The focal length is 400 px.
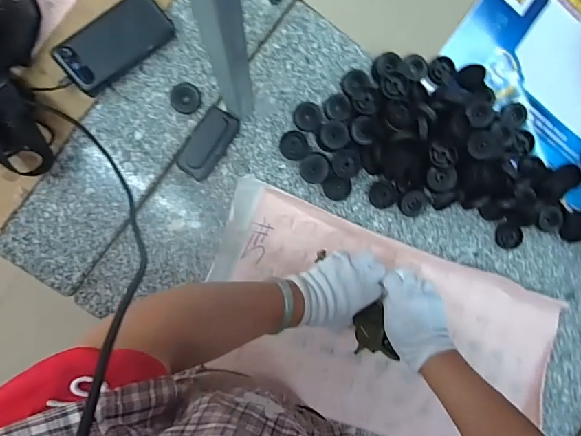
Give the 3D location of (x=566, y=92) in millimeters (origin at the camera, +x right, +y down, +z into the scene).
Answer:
(483, -220, 673)

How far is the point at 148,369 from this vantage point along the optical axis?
10.59 inches

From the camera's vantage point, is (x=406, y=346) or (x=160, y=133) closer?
(x=406, y=346)

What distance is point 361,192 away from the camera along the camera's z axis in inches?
24.69

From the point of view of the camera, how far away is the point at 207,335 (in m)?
0.36

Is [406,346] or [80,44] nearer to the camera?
[406,346]

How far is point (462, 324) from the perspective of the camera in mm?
642

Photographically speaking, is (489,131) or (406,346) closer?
(406,346)

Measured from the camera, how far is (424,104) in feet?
1.93

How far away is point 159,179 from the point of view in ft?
2.00

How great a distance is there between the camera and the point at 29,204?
0.60 metres

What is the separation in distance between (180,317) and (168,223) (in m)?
0.30

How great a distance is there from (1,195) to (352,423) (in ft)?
2.00

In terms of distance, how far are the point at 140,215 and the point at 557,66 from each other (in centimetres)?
73.4

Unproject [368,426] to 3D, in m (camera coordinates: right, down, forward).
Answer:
(0.125, 0.331, 0.632)

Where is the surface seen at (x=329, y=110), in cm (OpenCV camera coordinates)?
(6.1, -16.6, 61.8)

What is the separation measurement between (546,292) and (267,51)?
604 millimetres

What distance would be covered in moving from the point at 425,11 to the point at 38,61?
646mm

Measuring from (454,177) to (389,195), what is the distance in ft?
0.32

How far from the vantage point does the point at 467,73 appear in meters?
0.62

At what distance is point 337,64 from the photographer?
24.59 inches
